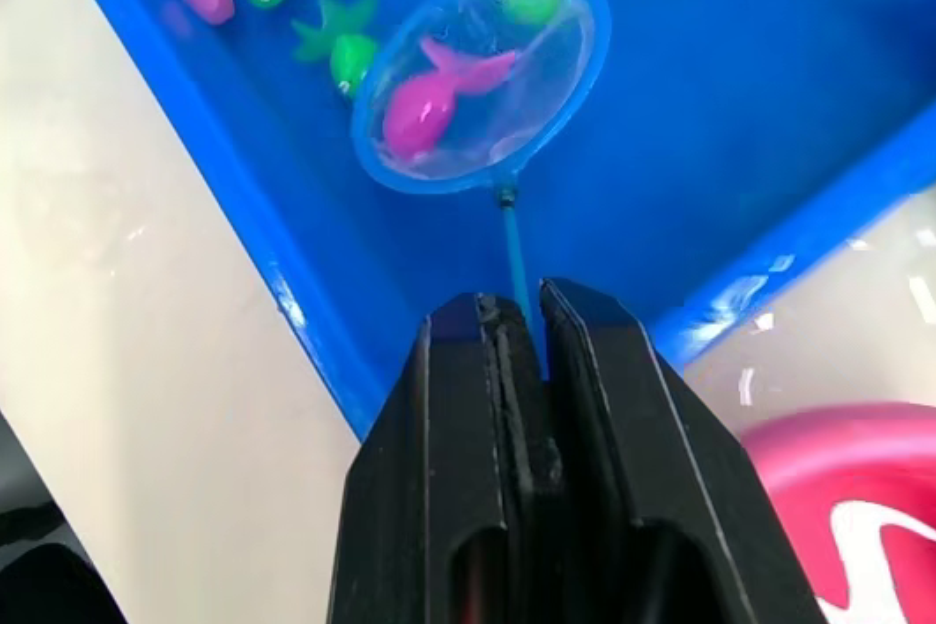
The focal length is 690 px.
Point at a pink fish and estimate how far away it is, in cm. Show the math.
Location: (420, 106)
Edge pixels: (412, 158), (466, 54)
Size in pixels = sqrt((466 - 412)^2 + (158 - 54)^2) = 117 px
Physical size: about 3.2 cm
Depth = focal length * physical size / size in pixels = 690 * 3.2 / 117 = 18.9 cm
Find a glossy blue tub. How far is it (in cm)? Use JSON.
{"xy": [813, 59], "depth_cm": 18.5}
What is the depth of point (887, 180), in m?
0.123
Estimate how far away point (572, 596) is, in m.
0.062
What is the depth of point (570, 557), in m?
0.063
